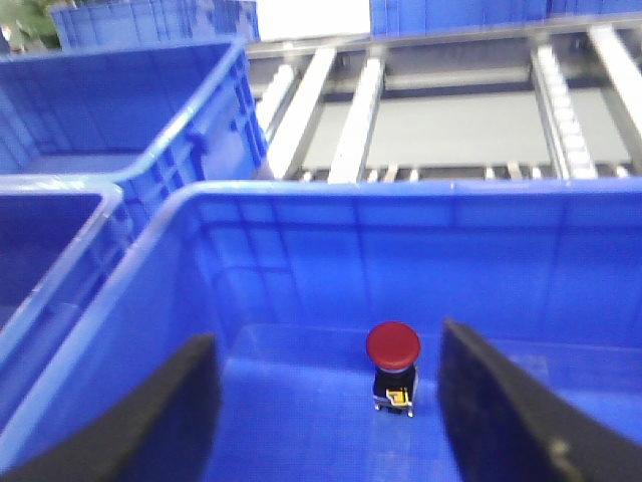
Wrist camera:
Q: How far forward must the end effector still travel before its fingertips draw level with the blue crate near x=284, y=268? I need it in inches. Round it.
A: 11
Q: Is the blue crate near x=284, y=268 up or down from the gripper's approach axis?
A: down
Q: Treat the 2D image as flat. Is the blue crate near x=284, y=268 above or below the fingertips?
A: above
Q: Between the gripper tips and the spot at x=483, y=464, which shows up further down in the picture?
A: the spot at x=483, y=464
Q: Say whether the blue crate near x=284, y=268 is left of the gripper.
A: yes
